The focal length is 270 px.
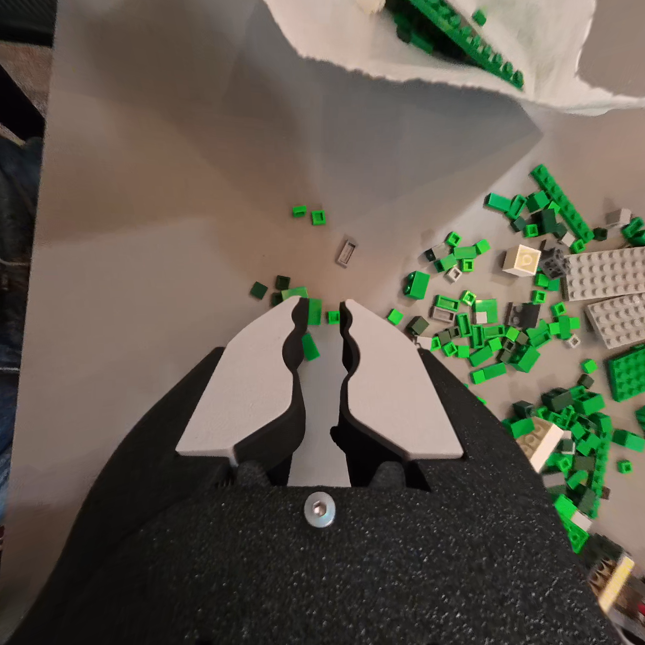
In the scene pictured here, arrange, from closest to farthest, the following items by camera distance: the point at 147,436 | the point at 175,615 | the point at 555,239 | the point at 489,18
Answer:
the point at 175,615 → the point at 147,436 → the point at 489,18 → the point at 555,239

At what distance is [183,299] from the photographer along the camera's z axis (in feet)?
0.52

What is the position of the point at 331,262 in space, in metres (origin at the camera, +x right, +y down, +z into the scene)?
(0.005, -0.038, 0.169)

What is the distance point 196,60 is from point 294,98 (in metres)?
0.06

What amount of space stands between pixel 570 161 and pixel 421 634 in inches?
10.69

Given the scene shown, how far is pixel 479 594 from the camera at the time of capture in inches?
1.59

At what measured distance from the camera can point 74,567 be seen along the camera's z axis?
0.149 feet

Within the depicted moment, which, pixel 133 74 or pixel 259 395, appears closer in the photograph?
pixel 259 395

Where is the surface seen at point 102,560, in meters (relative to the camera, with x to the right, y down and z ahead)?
(-0.037, 0.040, 0.046)

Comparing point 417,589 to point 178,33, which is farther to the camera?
point 178,33

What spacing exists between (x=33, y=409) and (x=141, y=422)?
13.9cm

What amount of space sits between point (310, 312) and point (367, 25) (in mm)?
148

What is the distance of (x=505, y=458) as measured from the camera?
62mm

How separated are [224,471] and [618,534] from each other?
12.00 inches

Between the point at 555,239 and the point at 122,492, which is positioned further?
the point at 555,239

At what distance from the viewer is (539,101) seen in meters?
0.16

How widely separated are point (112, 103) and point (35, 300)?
11.7 centimetres

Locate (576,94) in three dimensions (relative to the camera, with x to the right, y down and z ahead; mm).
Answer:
(137, -124, 146)

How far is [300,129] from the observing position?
0.17 m

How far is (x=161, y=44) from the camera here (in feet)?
0.51

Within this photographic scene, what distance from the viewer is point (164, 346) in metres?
0.16

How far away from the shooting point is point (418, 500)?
0.05 metres

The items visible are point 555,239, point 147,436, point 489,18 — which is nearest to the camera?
point 147,436
